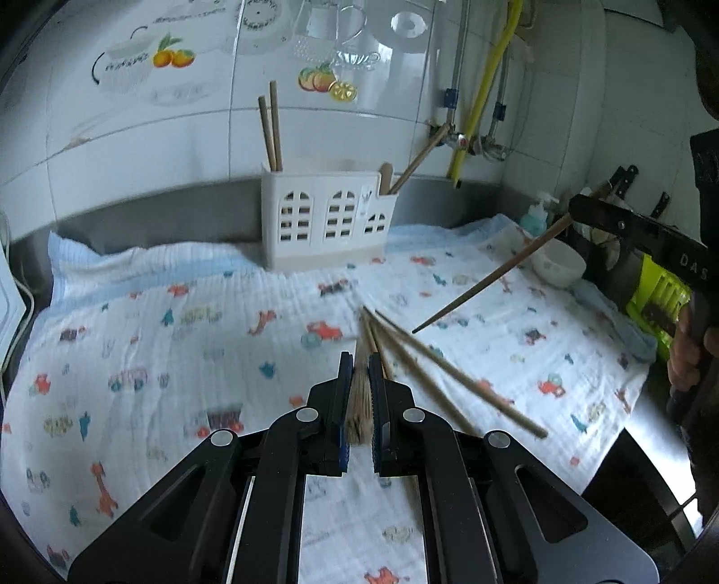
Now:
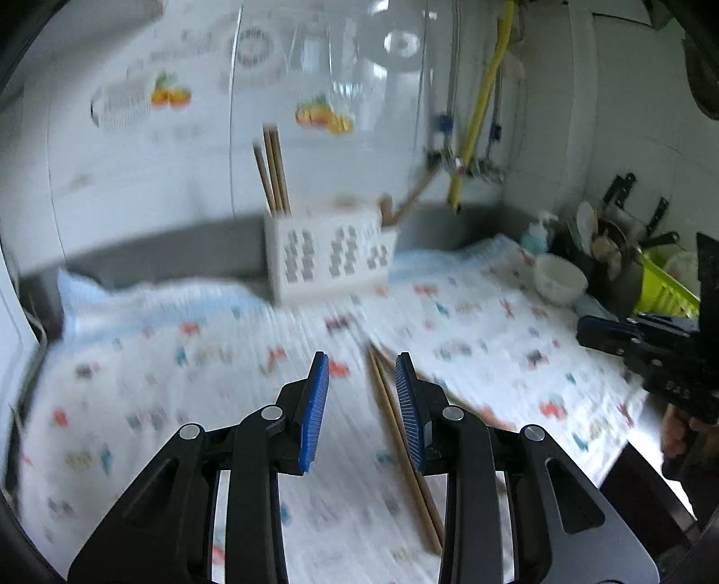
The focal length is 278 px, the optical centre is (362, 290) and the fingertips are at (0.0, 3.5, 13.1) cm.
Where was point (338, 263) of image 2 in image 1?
[334, 226]
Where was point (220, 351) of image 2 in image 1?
[208, 313]
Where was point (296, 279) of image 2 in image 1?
[290, 239]
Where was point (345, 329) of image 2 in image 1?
[339, 293]
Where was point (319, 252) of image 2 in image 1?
[315, 213]
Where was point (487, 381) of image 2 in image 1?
[485, 354]
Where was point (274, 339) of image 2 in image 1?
[264, 301]
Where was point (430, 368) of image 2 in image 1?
[427, 337]
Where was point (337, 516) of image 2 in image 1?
[326, 491]
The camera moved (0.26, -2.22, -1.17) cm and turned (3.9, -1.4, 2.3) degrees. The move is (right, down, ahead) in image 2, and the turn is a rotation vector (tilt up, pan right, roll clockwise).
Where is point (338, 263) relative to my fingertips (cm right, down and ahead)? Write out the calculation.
In image 1: (334, 226)
Lens distortion: too large to triangulate
Depth by eye ≈ 38.1 cm
Right of the camera = (x - centre x) × depth / focal length = (338 - 362) × 38.1 / 278 = -3.3 cm
Down from the camera = (y - centre y) × depth / focal length = (263 - 290) × 38.1 / 278 = -3.7 cm
From the fingertips = (right, down, depth) - fingertips = (-3.3, -3.7, 38.1) - (0.0, 3.5, 13.1) = (-3.3, -7.2, 25.0) cm
Would closing now pinch that exact spot? no
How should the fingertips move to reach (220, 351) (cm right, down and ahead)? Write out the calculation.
In image 1: (208, 313)
Lens distortion: too large to triangulate
Depth by eye ≈ 30.0 cm
Right of the camera ≈ -17.2 cm
Down from the camera ≈ 7.5 cm
From the fingertips = (right, down, depth) - fingertips = (-17.2, 7.5, 30.0) - (0.0, 3.5, 13.1) = (-17.2, 4.0, 16.9) cm
Would closing now pinch that exact spot? no
